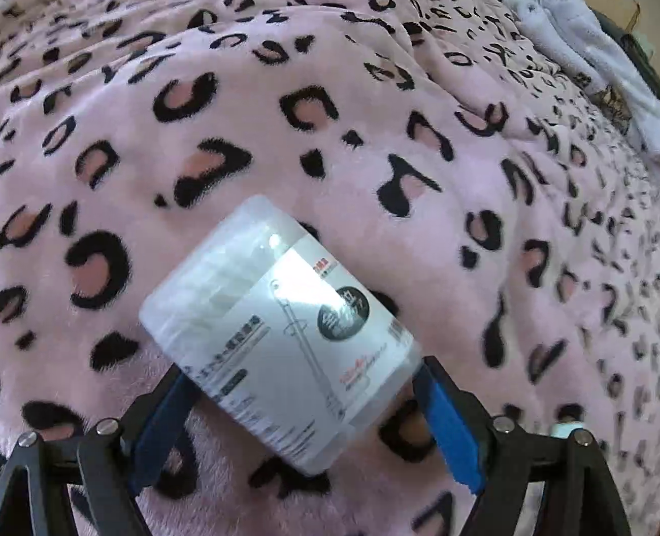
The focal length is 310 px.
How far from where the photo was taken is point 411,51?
197mm

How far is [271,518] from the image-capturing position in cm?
9.3

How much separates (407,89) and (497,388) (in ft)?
0.590

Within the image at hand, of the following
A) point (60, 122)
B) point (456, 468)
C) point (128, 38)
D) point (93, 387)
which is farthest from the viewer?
point (128, 38)

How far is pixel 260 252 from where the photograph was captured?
0.091m

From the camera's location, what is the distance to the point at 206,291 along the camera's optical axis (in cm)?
8.6

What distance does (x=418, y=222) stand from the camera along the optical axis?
137 millimetres

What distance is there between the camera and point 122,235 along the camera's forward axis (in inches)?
4.43

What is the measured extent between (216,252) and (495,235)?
133 millimetres

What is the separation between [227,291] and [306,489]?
3.41 inches

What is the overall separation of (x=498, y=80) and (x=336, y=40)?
0.177 meters

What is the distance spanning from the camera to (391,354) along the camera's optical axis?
92 mm

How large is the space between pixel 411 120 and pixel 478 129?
0.175ft

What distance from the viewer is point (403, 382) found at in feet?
0.303

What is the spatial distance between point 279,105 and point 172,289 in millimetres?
107

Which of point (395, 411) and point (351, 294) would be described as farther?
point (395, 411)

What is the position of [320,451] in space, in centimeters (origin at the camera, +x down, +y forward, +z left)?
(5.5, 8.3, 0.2)

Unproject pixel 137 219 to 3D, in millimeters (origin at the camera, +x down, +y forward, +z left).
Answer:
(-22, 115, 82)

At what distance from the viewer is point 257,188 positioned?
132 millimetres

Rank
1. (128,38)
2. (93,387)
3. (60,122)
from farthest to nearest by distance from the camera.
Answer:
(128,38)
(60,122)
(93,387)

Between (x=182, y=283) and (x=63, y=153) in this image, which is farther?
(x=63, y=153)

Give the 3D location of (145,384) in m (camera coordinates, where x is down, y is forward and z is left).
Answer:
(0.046, 0.100, 0.071)
